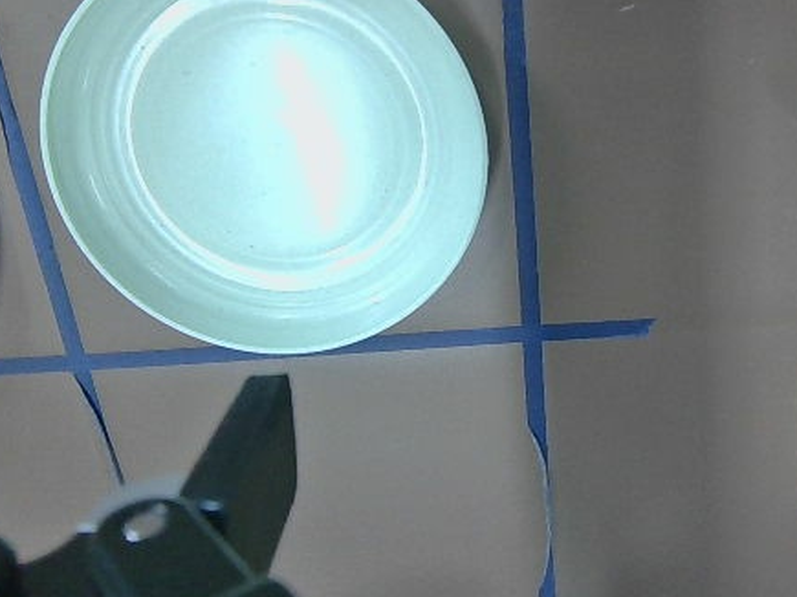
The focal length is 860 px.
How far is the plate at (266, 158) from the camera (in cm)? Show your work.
Real span ≈ 19.6 cm
Edges: (41, 141), (484, 141)
Apparent span = 484 - 41 = 443 px
Distance = focal length · real span / apparent span = 860 · 19.6 / 443 = 38.0 cm
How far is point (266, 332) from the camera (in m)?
0.415
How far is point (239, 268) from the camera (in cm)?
41.7
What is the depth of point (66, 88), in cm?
37.3
